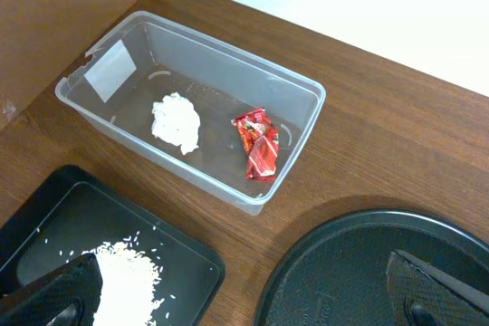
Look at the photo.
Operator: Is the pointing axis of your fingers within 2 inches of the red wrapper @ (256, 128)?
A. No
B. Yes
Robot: A. No
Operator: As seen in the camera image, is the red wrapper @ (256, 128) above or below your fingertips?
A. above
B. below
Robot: A. above
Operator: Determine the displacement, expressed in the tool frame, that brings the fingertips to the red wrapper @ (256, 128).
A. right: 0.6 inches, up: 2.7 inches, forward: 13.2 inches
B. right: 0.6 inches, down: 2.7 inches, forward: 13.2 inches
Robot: B. right: 0.6 inches, down: 2.7 inches, forward: 13.2 inches
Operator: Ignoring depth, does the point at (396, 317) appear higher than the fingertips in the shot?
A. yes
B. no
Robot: B. no
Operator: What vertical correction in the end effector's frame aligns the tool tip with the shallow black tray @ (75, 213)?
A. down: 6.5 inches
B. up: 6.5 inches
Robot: A. down: 6.5 inches
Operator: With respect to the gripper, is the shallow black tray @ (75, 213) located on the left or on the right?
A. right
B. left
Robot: B. left
